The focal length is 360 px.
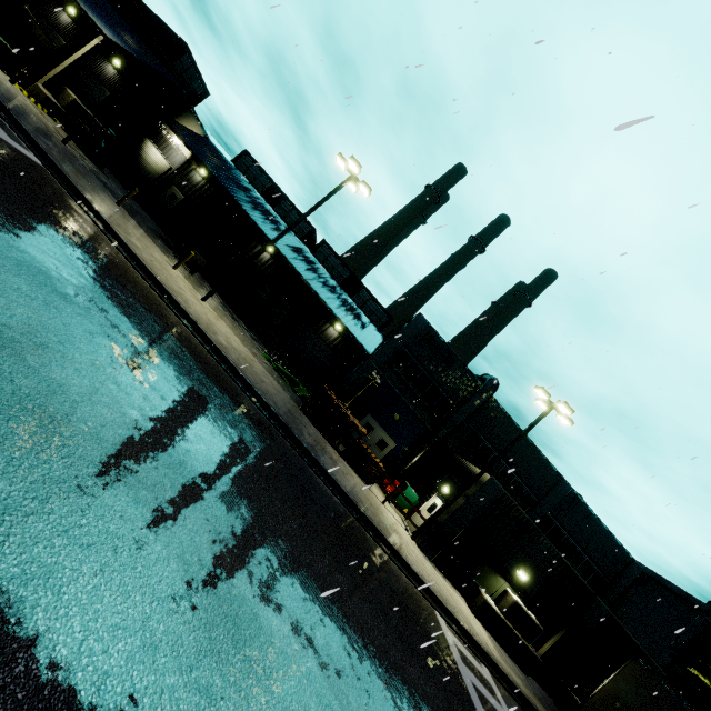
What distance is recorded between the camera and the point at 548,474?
2609 cm

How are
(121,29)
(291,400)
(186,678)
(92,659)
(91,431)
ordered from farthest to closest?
(121,29) → (291,400) → (91,431) → (186,678) → (92,659)

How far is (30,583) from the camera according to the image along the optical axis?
2.74 meters

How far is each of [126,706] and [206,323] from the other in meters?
12.7

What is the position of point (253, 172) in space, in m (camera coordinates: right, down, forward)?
(-10.31, -18.54, 36.06)

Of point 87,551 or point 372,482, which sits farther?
point 372,482

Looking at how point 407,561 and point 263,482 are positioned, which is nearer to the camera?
point 263,482

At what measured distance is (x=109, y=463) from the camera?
439 centimetres

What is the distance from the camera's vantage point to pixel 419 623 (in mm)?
9859

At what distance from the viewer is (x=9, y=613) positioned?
8.20 feet

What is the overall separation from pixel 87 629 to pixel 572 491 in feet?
100

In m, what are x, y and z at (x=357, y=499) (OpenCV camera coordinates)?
(0.06, 5.50, 13.60)

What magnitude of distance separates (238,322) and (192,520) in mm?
20374

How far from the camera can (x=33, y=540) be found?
300 centimetres

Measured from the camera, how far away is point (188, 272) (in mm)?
21500

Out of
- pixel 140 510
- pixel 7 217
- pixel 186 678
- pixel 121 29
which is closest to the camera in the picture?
pixel 186 678

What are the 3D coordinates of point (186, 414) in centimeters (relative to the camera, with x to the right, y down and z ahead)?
(-343, 120, 720)

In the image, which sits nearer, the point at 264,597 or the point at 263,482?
the point at 264,597

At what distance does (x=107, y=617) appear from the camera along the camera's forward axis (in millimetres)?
3037

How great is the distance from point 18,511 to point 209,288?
77.0 feet

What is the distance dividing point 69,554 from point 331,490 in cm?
975

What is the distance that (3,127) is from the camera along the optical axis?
11508 mm

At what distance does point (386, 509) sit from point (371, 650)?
11352mm
